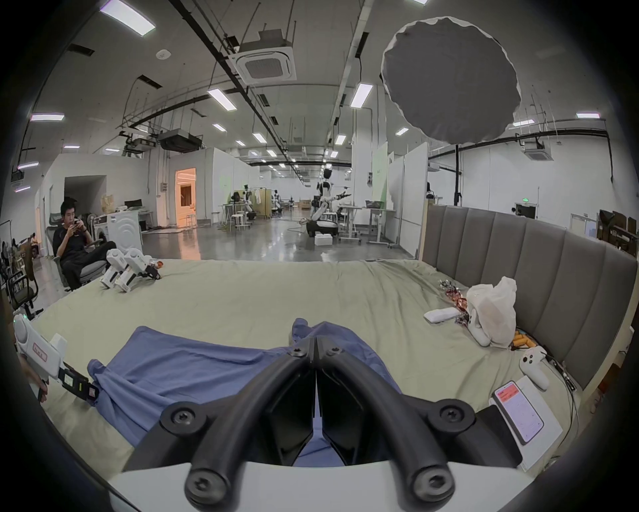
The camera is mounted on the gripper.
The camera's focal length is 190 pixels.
Prompt: Where along the depth axis is pixel <291, 144>, counting from the camera?
Response: Pixel <291, 144> sits about 6.76 m away.

Prompt: Where along the depth axis is pixel <293, 151>, counting from the camera?
Response: Pixel <293, 151> sits about 6.74 m away.

Prompt: Where along the depth axis is pixel <312, 127>, counting from the camera?
Response: Pixel <312, 127> sits about 6.30 m away.

Prompt: Where along the depth axis is pixel <311, 157>, counting from the camera?
Response: Pixel <311, 157> sits about 6.85 m away.

Prompt: Where along the depth axis is pixel <440, 396>, counting from the camera?
Response: Pixel <440, 396> sits about 0.25 m away.

Prompt: Where along the depth axis is pixel <168, 239>, counting from the camera?
Response: Pixel <168, 239> sits about 4.04 m away.

Prompt: Tell me the distance from the viewpoint to pixel <357, 313>.
Response: Roughly 0.55 m.

Prompt: Calculate the distance from pixel <357, 313> to pixel <291, 144>.
Response: ~7.89 m

